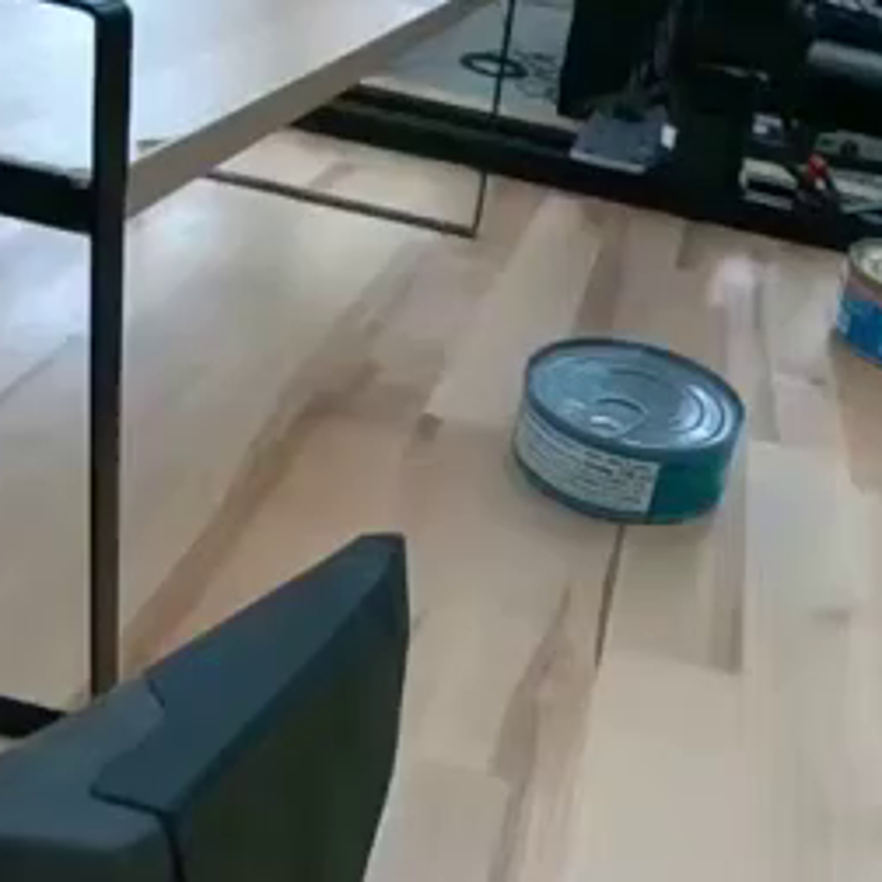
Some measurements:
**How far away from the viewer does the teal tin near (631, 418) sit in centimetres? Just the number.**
42

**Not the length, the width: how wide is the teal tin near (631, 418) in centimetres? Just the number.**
8

